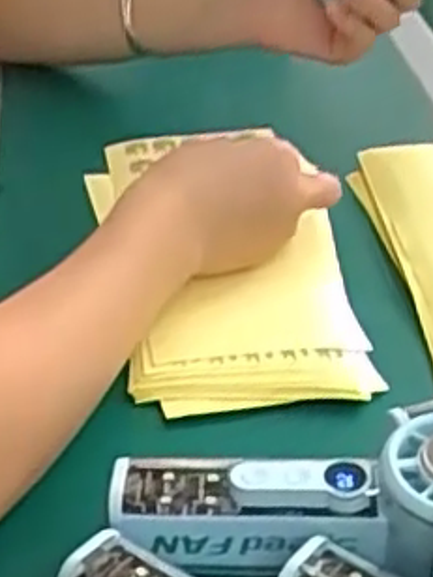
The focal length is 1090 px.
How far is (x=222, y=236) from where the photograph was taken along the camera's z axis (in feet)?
1.761

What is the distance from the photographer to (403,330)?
1.826 feet

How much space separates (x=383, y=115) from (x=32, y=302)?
0.498 m

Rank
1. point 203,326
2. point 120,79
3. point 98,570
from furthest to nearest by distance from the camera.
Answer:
point 120,79
point 203,326
point 98,570

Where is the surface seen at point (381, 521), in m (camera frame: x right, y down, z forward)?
(0.059, 0.083, 0.384)

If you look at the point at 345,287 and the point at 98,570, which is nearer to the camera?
the point at 98,570

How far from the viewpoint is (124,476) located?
1.310ft

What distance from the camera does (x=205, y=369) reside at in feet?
1.625

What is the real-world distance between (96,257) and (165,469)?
11.0 cm

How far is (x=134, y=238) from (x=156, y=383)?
0.065m

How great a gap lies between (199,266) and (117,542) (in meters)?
0.191

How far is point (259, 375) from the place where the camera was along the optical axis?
0.495 m

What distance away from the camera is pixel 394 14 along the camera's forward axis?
0.644 m

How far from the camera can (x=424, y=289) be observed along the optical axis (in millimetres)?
556

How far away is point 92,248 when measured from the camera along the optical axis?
47.8 centimetres

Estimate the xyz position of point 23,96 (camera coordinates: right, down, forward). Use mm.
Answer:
(-127, -127, 727)

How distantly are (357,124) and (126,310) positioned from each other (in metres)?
0.428

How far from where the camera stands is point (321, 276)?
0.568 meters

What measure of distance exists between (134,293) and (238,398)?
66mm

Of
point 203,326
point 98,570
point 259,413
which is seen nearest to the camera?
point 98,570

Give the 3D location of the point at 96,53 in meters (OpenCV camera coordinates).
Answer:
(-0.082, -0.163, 0.760)
